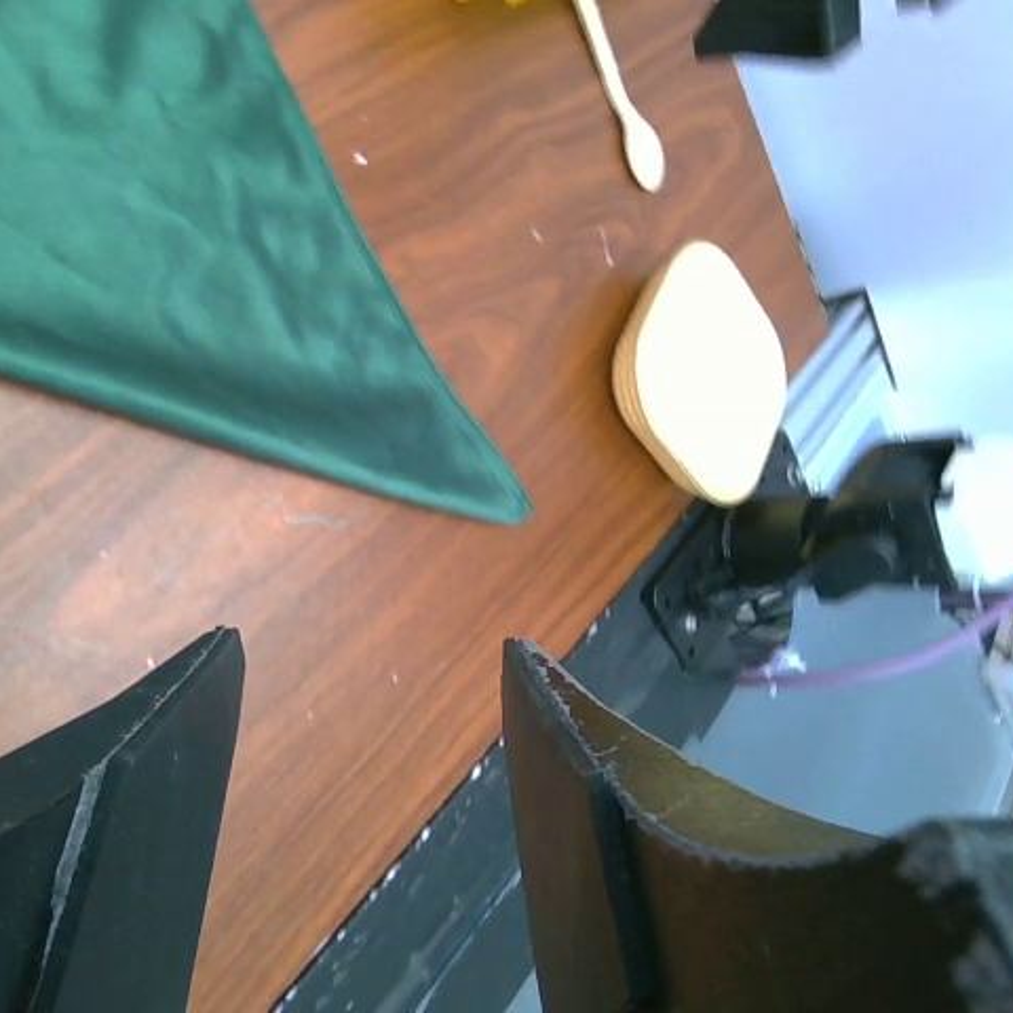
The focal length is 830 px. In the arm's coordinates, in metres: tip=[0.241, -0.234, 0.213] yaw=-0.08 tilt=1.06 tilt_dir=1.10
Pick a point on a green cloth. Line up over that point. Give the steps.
Green cloth: at (74, 199)
Spot straight below the gripper: (84, 616)
Error right in the image: about -0.013 m
Error up in the image: about 0.159 m
Image right, in the arm's axes = (cos(yaw), sin(yaw)) = (cos(-0.08), sin(-0.08)) = (0.997, -0.080)
Image up, in the arm's axes = (-sin(yaw), cos(yaw)) = (0.080, 0.997)
Move = error right * image right + error up * image up = -0.013 * (0.997, -0.080) + 0.159 * (0.080, 0.997) = (0.000, 0.160) m
Target = tip + move = (0.241, -0.234) + (0.000, 0.160) = (0.241, -0.074) m
Distance to move = sqrt(0.000^2 + 0.160^2) = 0.160 m
Already lined up (within 0.02 m)? 0.160 >= 0.02, so no
